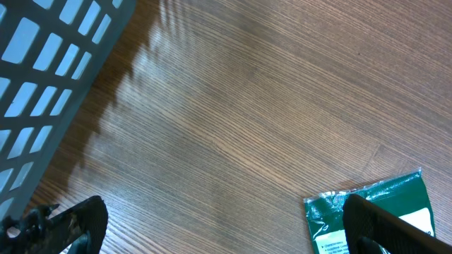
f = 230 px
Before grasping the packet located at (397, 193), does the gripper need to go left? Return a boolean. false
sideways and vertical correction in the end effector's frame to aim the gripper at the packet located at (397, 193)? 18.9cm to the right, 10.3cm down
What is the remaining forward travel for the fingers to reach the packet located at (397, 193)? 12.3cm
